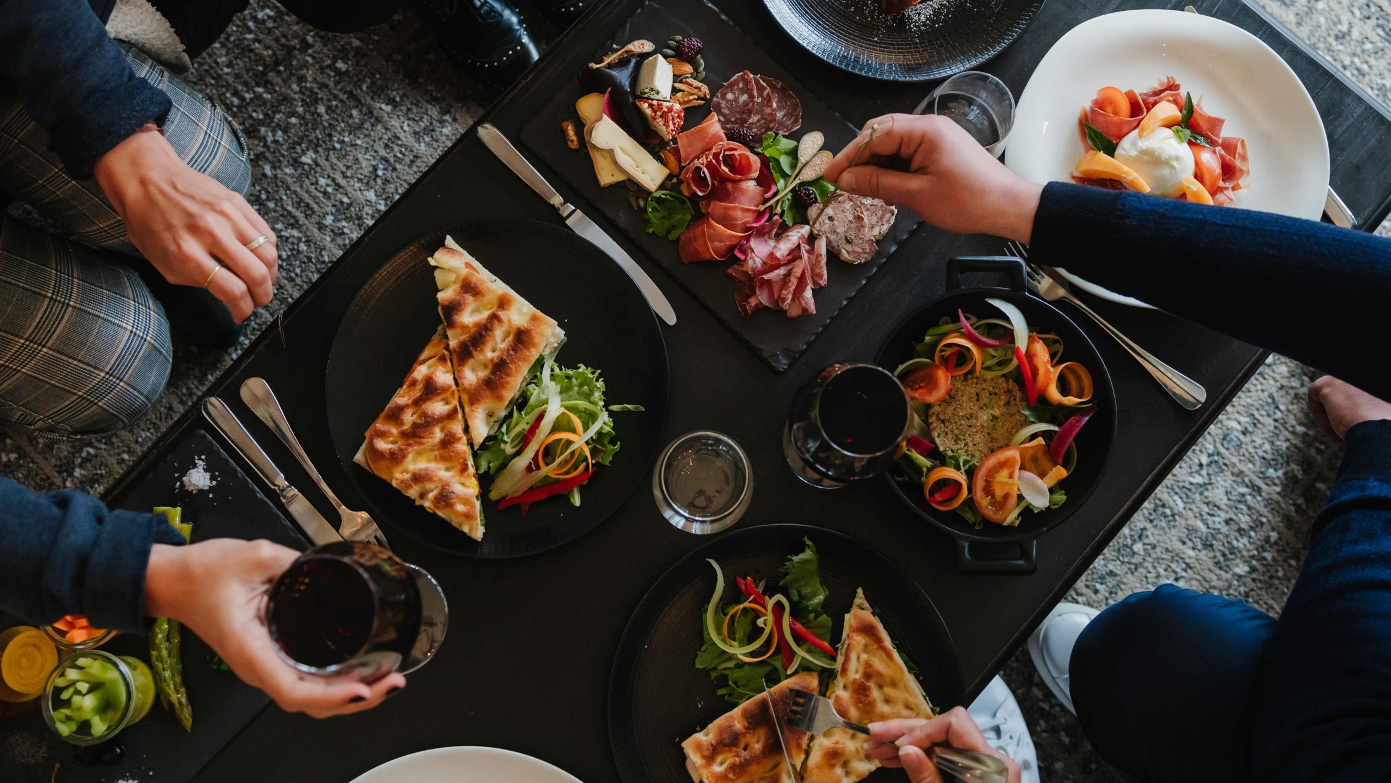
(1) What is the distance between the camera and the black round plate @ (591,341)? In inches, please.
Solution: Looks like 35.7in.
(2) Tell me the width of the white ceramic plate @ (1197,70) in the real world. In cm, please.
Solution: Approximately 24.6cm.
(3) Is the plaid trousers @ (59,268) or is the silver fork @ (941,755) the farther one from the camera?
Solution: The plaid trousers is further away.
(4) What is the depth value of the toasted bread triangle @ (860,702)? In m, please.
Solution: Looks like 0.839m.
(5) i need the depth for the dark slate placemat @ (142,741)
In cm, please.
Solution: 83.9cm or so.
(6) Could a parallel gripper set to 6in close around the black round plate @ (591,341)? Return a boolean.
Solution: false
